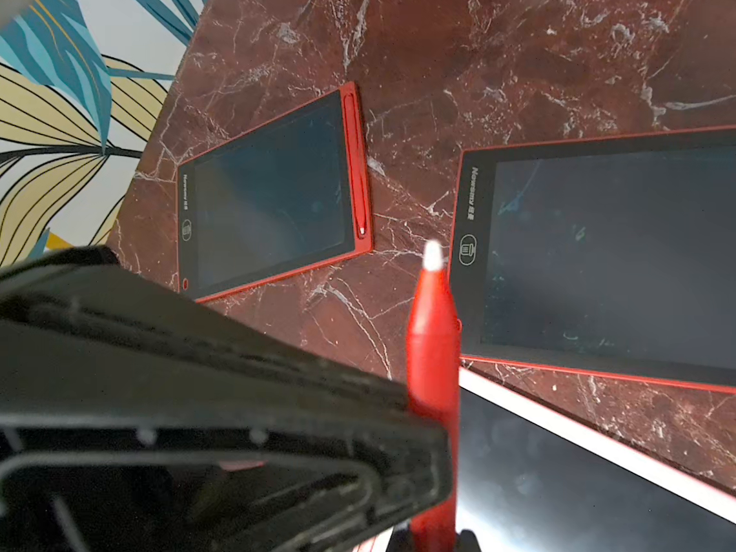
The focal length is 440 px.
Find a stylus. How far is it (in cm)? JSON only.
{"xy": [432, 338], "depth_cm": 7.4}
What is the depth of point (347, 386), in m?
0.083
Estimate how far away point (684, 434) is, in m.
0.249
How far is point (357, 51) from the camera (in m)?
0.380
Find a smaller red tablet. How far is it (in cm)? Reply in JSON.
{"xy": [272, 192], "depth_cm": 39.8}
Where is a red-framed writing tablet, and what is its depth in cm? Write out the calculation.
Pixel: (647, 258)
Endpoints: (653, 133), (653, 382)
Size in the image = 382 - 133 = 249 px
Actual size ~ 14.3 cm
Distance = focal length * actual size / size in the image = 440 * 14.3 / 249 = 25.3 cm
